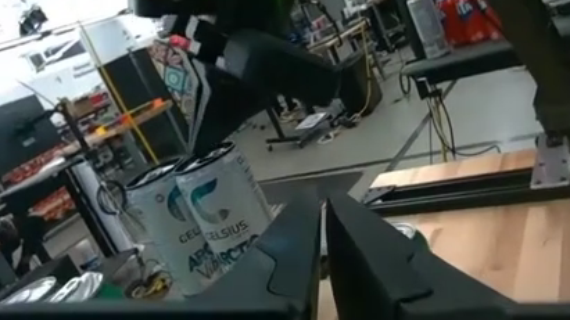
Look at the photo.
I'm trying to figure out if the surface at 280,194 or the surface at 440,40 is closer to the camera. Which?
A. the surface at 440,40
B. the surface at 280,194
A
For the log: distance between the surface at 31,176 and the surface at 484,248?
A. 5235 millimeters
B. 3164 millimeters
B
From the surface at 379,298, how far is the surface at 280,194?
A. 10790 millimeters
B. 3516 millimeters
C. 6159 millimeters
D. 18903 millimeters
B
What's the distance from my viewpoint to the surface at 31,176?
A. 4800 millimeters
B. 1943 millimeters
C. 3054 millimeters
C
Of the surface at 357,176 and the surface at 484,248, which one is farther from the camera?
A. the surface at 484,248
B. the surface at 357,176
B
Can you tell how far the surface at 10,319 is from the camera?
A. 56 millimeters
B. 35 millimeters
C. 22 millimeters
B
Tell me the distance between the surface at 440,40 and the surface at 10,319.
A. 1145 millimeters
B. 2202 millimeters
A
